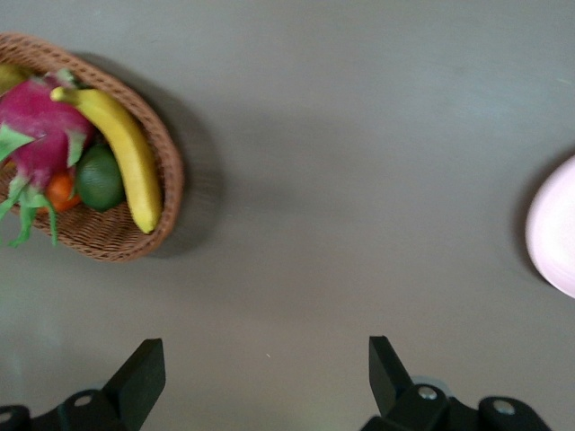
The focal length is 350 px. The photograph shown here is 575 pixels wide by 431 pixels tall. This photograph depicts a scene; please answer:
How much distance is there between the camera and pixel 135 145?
436mm

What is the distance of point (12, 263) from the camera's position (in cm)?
61.3

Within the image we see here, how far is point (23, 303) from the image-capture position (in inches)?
25.05

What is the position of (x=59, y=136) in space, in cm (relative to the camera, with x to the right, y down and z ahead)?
(-27.3, -9.5, 40.8)

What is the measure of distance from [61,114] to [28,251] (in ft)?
1.057

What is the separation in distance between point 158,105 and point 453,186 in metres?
0.398

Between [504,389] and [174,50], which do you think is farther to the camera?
[504,389]

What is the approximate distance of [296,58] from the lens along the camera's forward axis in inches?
16.45

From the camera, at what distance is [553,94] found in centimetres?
37.5

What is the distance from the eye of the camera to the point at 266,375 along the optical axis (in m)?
0.570

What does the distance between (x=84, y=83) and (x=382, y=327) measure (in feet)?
1.668

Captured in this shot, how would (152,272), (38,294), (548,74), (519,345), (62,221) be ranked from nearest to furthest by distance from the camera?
(548,74) → (519,345) → (62,221) → (152,272) → (38,294)

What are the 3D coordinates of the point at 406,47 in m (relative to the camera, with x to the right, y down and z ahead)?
(0.132, -0.192, 0.391)

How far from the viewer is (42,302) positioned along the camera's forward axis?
0.626 metres

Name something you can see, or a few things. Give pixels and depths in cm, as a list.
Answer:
- avocado [100,178]: 43.9 cm
- dragon fruit [39,130]: 39.8 cm

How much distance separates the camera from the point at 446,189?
427 millimetres

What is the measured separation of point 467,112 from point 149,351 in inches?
16.05

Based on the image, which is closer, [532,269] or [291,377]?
[532,269]
